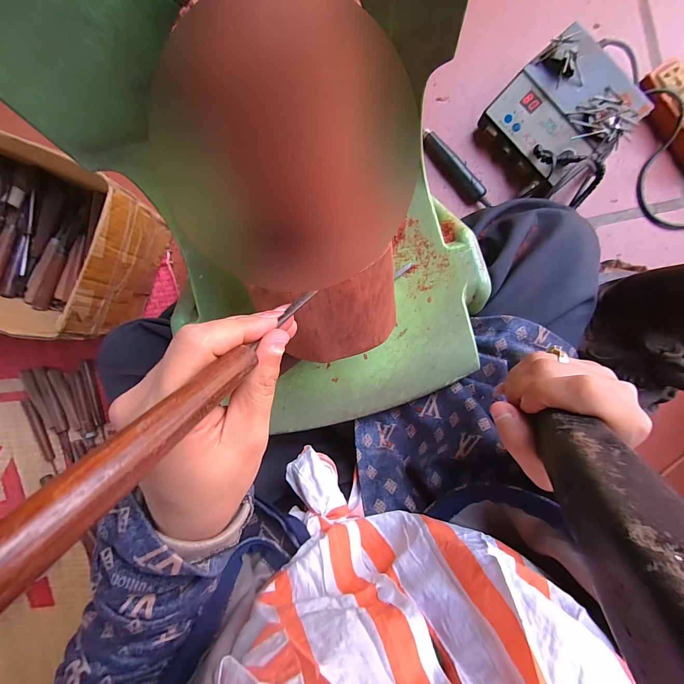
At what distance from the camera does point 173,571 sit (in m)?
0.16

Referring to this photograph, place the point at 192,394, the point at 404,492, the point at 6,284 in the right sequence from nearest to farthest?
1. the point at 192,394
2. the point at 404,492
3. the point at 6,284

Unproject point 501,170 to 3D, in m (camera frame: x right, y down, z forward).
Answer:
(0.272, -0.292, 0.567)

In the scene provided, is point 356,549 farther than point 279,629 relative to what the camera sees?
Yes

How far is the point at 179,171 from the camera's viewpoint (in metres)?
0.18

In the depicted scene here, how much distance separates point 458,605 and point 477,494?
96 mm

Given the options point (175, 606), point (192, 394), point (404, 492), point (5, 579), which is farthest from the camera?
point (404, 492)

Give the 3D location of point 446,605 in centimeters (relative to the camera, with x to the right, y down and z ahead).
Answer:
(6.4, 16.2, 20.5)

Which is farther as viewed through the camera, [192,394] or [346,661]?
[346,661]

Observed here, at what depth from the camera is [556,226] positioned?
1.138 ft

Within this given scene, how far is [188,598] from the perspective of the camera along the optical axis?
184 millimetres

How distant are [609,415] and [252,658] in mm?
235

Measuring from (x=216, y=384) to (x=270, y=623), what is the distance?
0.559ft

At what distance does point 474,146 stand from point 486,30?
0.20 meters

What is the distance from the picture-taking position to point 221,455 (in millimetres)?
151

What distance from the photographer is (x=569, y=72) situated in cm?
47.4

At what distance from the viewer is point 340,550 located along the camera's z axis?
0.26 metres

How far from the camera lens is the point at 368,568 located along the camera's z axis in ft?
0.86

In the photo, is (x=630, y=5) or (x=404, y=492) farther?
(x=630, y=5)

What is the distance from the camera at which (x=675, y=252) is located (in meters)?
0.55

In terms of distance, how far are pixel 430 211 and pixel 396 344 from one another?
137 millimetres

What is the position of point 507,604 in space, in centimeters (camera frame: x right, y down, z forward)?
(9.0, 14.3, 18.1)

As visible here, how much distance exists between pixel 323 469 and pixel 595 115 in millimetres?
609
